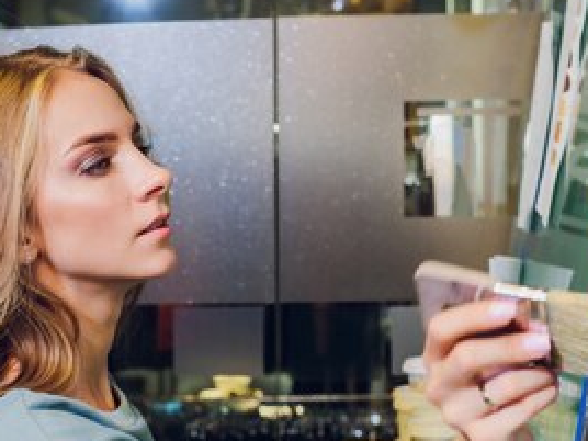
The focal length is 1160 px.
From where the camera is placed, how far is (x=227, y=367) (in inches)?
101

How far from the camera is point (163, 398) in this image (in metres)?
2.63

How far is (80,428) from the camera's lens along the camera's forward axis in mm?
1006

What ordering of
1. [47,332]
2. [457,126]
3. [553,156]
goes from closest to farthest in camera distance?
[47,332], [553,156], [457,126]

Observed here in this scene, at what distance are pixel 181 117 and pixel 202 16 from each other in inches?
15.6

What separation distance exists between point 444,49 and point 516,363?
5.65 feet

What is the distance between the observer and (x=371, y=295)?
2.44 meters

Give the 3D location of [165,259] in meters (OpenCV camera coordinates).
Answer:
(-0.13, 0.04, 1.21)

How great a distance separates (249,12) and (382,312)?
80cm

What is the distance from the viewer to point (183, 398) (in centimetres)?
262

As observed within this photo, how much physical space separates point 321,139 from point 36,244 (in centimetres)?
131

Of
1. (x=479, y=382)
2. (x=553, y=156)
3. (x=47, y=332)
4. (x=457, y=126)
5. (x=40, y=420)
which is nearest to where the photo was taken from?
(x=479, y=382)

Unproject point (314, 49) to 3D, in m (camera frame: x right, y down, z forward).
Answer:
(0.04, -0.36, 2.46)

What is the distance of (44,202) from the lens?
1.19m

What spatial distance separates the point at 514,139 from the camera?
237 cm

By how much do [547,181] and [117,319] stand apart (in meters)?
0.74

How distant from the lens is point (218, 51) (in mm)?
2488

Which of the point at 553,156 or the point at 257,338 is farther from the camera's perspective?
the point at 257,338

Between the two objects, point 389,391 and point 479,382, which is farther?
point 389,391

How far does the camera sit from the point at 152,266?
1.20m

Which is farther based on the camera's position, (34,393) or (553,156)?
(553,156)

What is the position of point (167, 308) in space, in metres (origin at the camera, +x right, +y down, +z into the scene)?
(-0.28, 0.19, 2.54)

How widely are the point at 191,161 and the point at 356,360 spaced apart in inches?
22.0
